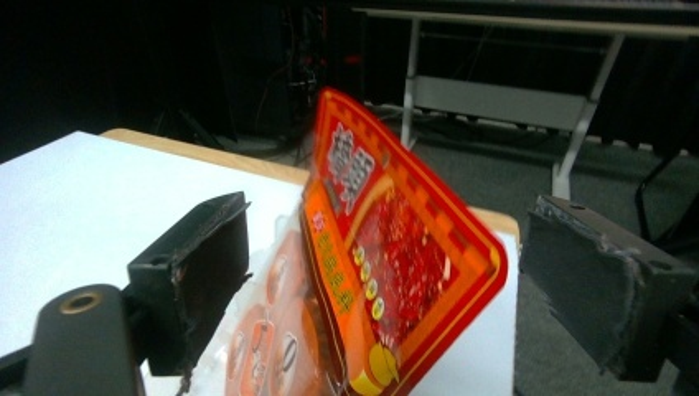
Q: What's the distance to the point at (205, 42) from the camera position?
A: About 157 cm from the camera.
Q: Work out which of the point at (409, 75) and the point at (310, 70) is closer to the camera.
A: The closer one is the point at (409, 75).
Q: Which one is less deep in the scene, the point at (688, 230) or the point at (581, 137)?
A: Pretty sure it's the point at (688, 230).
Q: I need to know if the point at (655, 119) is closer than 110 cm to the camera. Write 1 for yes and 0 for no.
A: 0
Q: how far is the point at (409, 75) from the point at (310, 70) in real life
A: Straight line: 65 cm.
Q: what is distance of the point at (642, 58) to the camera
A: Its depth is about 174 cm.
